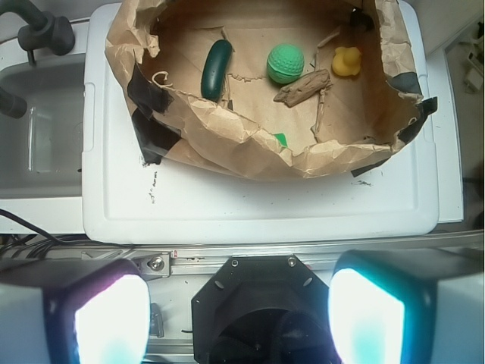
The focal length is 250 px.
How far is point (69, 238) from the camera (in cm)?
30.5
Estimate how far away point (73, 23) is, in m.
0.315
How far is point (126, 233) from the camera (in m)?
0.283
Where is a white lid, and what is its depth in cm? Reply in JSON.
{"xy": [265, 205], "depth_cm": 28.2}
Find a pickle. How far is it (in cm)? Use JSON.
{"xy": [216, 68], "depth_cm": 27.0}
